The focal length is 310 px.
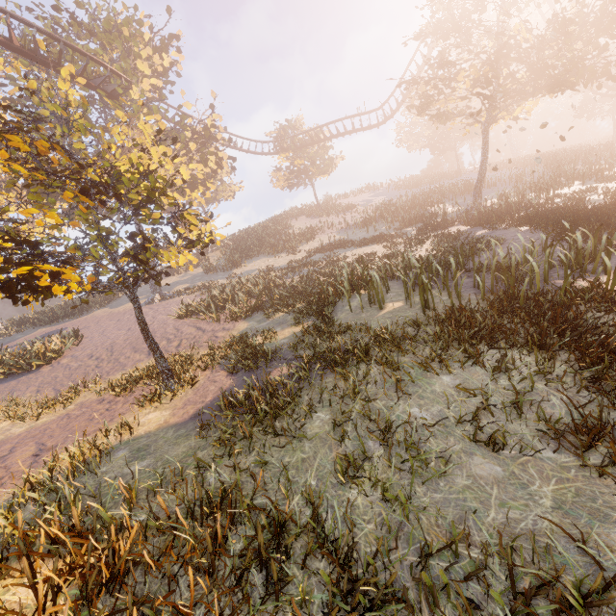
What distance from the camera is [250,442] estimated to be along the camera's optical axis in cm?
409

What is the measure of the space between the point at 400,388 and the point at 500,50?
19.7 m

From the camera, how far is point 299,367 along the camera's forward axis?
6734mm

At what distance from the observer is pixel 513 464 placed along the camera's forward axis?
141 inches

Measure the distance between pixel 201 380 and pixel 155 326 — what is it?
333 inches

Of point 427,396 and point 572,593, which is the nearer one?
point 572,593

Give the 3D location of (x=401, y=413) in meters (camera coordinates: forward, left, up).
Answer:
(4.52, -1.38, -1.55)

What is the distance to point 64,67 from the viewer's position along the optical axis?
6.75m

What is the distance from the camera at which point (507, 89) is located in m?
17.4

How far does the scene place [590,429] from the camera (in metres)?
3.68

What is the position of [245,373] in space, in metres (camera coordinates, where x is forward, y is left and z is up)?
(7.36, 1.48, -1.57)

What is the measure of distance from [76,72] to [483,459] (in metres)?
24.5

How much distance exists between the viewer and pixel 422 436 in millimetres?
4117

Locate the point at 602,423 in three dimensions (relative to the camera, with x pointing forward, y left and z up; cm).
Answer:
(380, -362, -143)

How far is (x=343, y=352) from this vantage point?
6.55 metres

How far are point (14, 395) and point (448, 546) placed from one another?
13.4 metres

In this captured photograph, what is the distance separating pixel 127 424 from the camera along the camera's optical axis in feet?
18.1

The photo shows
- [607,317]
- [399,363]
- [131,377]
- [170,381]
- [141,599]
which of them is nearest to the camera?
[141,599]

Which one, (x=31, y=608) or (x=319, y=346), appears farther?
(x=319, y=346)

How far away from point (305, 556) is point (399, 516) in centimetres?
98

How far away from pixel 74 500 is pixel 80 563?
101 cm

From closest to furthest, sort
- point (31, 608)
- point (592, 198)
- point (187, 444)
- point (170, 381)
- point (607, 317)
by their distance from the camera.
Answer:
1. point (31, 608)
2. point (187, 444)
3. point (607, 317)
4. point (170, 381)
5. point (592, 198)

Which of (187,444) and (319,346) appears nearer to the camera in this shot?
(187,444)
